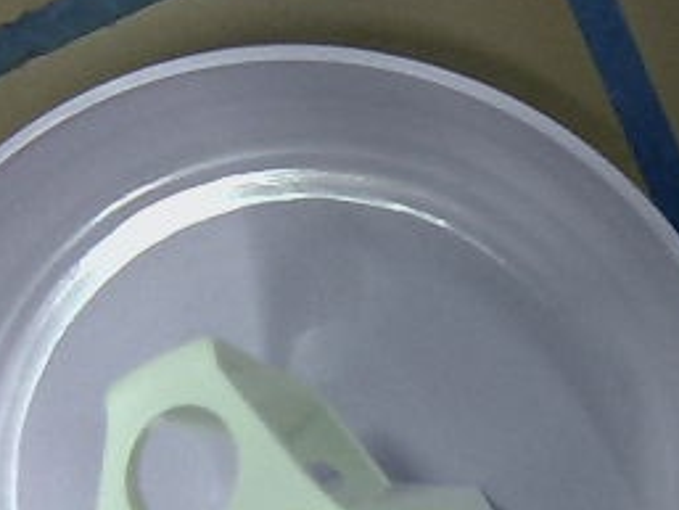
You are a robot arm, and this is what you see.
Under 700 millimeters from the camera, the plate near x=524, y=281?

yes

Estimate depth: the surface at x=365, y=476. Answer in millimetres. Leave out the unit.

268

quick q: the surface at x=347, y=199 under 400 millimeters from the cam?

yes

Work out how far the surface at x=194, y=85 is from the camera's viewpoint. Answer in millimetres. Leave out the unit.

268

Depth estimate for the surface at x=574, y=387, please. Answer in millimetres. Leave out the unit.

268

